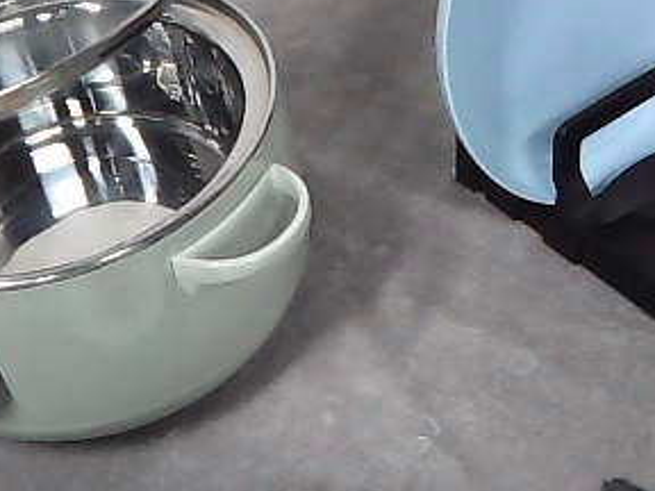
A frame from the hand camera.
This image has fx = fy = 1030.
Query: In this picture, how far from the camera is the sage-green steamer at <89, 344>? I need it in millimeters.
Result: 449mm
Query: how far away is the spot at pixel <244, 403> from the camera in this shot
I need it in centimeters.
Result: 53.1cm
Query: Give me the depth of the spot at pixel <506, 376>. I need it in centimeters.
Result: 53.0cm
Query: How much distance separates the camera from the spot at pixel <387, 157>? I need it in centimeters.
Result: 65.2cm
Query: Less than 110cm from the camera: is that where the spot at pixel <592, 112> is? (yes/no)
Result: yes
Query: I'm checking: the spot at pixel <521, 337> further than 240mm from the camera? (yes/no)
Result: yes
